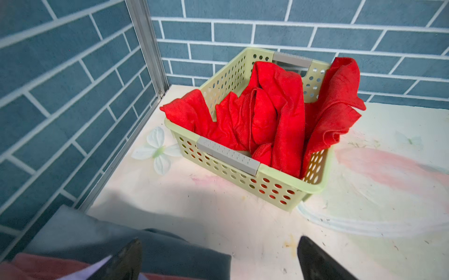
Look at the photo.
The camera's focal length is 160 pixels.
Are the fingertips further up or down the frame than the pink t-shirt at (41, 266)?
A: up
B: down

A: up

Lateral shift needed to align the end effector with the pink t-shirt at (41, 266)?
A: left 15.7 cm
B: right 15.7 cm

A: left 15.7 cm

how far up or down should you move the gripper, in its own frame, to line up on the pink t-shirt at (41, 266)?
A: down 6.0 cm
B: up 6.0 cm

A: down 6.0 cm

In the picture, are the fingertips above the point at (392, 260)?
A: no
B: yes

B: yes

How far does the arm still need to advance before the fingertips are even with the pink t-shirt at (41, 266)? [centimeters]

2.1 cm.

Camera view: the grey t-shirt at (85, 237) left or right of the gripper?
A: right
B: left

B: left

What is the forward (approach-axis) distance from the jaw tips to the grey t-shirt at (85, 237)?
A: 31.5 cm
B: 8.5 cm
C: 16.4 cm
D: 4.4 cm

D: 4.4 cm

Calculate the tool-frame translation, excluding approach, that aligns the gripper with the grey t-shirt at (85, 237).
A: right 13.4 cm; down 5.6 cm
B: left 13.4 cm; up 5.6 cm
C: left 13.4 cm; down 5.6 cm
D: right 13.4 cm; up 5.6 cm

C: left 13.4 cm; down 5.6 cm

